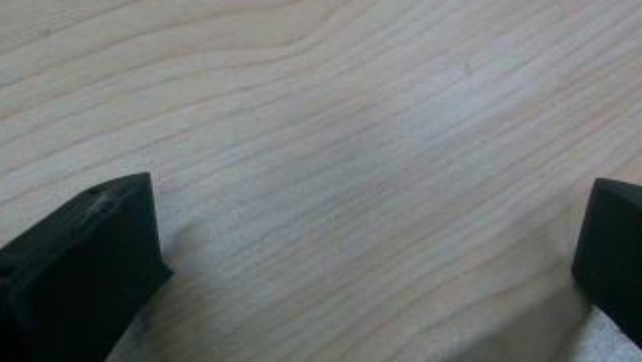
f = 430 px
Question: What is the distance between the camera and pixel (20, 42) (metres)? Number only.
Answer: 0.124

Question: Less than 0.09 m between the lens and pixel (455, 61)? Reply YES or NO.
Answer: NO

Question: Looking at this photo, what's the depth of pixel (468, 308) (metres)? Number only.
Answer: 0.092

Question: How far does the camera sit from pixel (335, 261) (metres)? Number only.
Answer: 0.097

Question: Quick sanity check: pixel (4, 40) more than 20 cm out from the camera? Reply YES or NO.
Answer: NO

